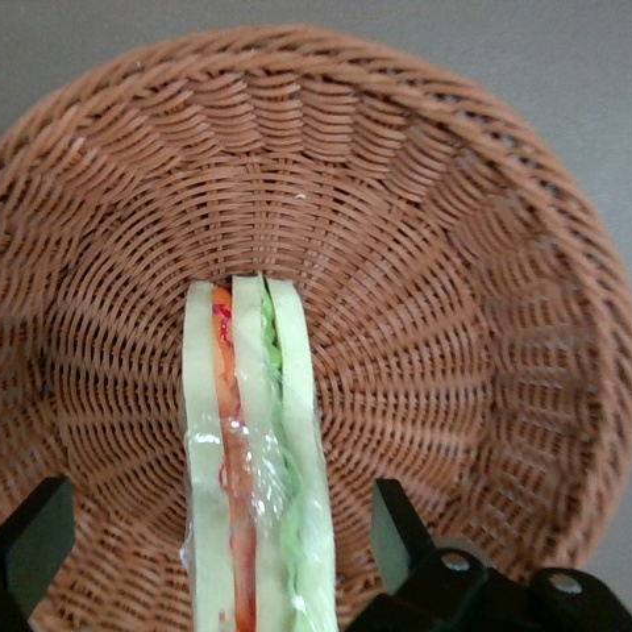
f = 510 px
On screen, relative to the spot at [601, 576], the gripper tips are higher.
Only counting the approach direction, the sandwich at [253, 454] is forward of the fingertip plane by 2.0 centimetres.
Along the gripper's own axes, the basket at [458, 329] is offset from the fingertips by 10.2 centimetres to the right, 3.7 centimetres up and 7.7 centimetres forward.
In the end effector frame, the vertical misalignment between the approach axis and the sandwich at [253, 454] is 0.2 centimetres up.
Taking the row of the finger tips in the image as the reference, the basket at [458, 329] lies above it.
